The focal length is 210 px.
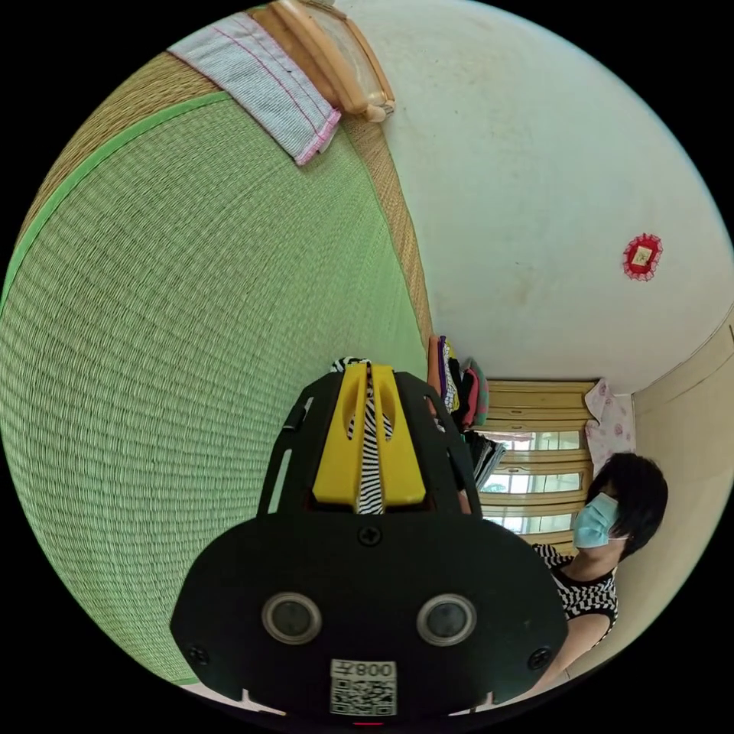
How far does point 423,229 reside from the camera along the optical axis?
0.782 m

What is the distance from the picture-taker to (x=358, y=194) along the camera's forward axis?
34.7 cm

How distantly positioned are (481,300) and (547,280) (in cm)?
39.8

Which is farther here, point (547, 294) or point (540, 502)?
point (540, 502)

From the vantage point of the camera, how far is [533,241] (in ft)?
2.145

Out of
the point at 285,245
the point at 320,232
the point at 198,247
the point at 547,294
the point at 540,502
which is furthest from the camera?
the point at 540,502

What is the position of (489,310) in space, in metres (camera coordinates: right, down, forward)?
(0.736, -0.375, 1.162)

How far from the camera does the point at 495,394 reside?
6.604 ft

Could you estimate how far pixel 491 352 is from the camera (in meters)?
1.624

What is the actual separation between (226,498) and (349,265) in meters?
0.359

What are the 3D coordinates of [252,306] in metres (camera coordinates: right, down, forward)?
(-0.106, -0.060, 0.175)

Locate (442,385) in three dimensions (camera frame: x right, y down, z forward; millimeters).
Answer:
(416, 76, 1181)

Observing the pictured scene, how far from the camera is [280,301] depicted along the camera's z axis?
207 mm

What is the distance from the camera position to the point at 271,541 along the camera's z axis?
0.143ft

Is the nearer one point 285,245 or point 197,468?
point 197,468

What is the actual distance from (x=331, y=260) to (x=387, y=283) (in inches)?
9.80

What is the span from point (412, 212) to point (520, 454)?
7.224ft

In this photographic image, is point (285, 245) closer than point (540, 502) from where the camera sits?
Yes

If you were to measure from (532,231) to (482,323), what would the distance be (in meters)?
0.728

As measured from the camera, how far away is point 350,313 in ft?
1.148

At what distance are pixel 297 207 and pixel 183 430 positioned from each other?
26.4 centimetres

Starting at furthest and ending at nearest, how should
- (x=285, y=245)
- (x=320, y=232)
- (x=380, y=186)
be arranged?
(x=380, y=186) > (x=320, y=232) > (x=285, y=245)

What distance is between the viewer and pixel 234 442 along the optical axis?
15.8 cm
